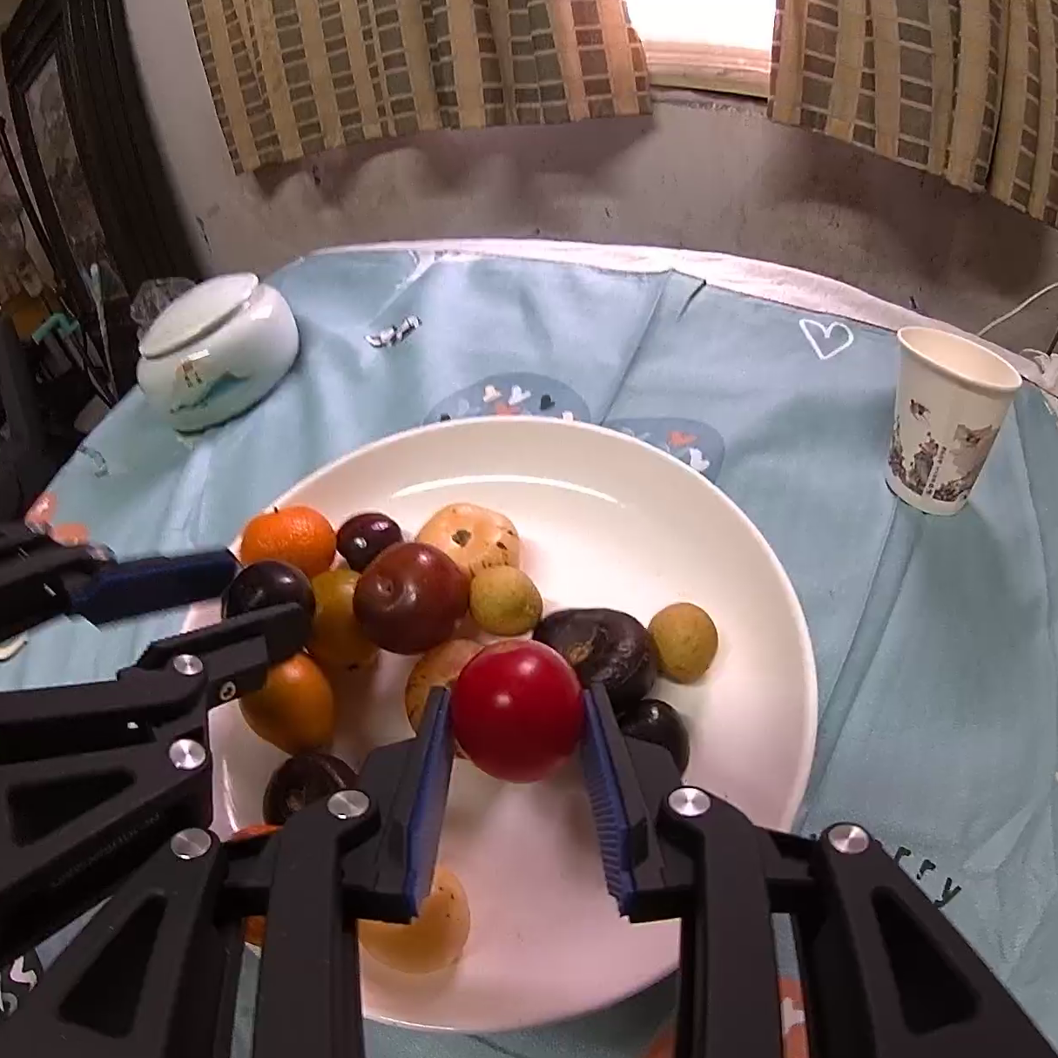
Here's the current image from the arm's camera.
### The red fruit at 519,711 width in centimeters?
2.9 cm

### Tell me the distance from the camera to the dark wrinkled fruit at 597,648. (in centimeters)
17.7 cm

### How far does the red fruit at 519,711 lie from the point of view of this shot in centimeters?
10.8 cm

